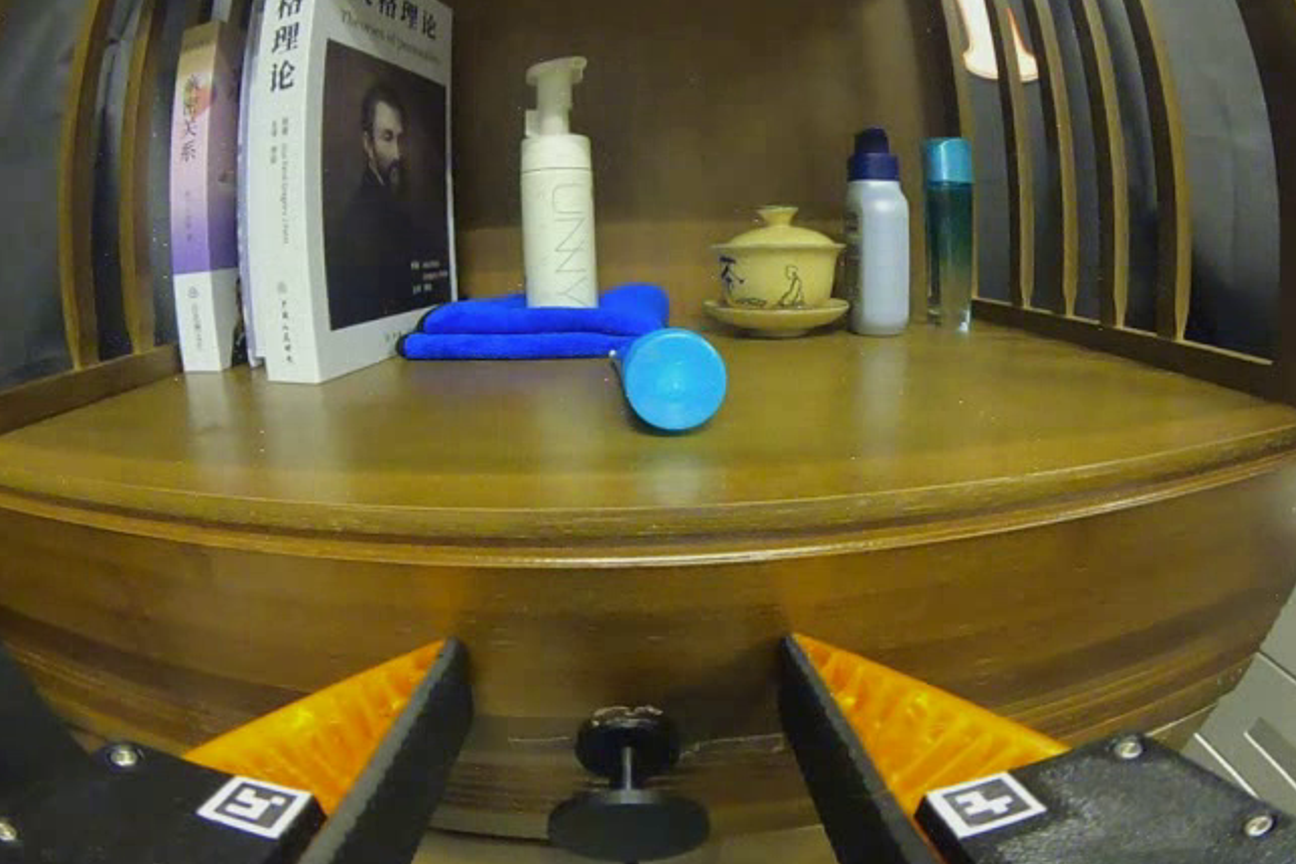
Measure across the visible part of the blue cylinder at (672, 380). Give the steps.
True size ≈ 3.4 cm
Edge pixels: (623, 397), (724, 364)
Size in the image = sqrt((724 - 623)^2 + (397 - 364)^2) = 106 px
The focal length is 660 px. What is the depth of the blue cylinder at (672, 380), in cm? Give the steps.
Distance from the camera = focal length * true size / size in the image = 660 * 3.4 / 106 = 21.2 cm
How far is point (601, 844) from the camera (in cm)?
10.6
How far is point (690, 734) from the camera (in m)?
0.143
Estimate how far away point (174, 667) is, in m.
0.144
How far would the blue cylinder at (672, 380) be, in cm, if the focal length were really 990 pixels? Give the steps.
Distance from the camera = focal length * true size / size in the image = 990 * 3.4 / 106 = 31.8 cm
